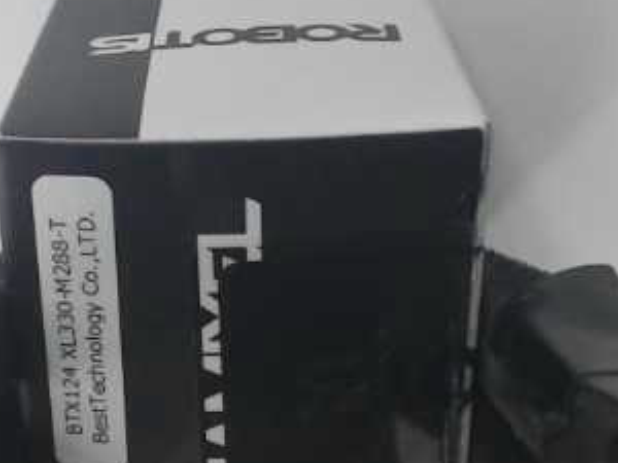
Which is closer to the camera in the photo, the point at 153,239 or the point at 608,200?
the point at 153,239

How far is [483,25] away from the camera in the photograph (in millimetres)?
192

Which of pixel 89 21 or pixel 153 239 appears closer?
pixel 153 239

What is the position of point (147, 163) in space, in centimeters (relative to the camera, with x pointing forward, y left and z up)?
(12.3, 1.5, 0.6)

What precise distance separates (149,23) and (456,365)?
54mm

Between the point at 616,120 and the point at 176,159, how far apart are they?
95 millimetres

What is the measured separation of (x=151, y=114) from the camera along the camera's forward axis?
128 millimetres

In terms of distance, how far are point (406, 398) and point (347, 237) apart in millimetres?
19

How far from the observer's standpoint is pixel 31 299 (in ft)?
0.427

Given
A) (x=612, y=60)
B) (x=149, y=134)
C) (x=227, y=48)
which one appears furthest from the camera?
(x=612, y=60)

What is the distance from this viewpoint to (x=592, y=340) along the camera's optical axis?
0.110 meters

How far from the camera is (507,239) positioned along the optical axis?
0.207m

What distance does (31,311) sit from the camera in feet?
0.429

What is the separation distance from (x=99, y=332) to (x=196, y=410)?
0.043 ft

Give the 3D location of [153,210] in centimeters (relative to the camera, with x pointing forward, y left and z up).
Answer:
(12.5, 1.5, 0.2)

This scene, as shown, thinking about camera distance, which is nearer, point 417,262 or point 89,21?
point 417,262

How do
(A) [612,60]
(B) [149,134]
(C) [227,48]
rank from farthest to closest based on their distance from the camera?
1. (A) [612,60]
2. (C) [227,48]
3. (B) [149,134]

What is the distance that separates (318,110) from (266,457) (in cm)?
3.7

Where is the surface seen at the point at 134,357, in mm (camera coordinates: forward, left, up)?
(132, 17, -13)

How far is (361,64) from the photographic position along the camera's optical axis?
0.141 metres

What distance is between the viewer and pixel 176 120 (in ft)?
0.415

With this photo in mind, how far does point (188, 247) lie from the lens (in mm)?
127

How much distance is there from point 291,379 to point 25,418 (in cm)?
2.8
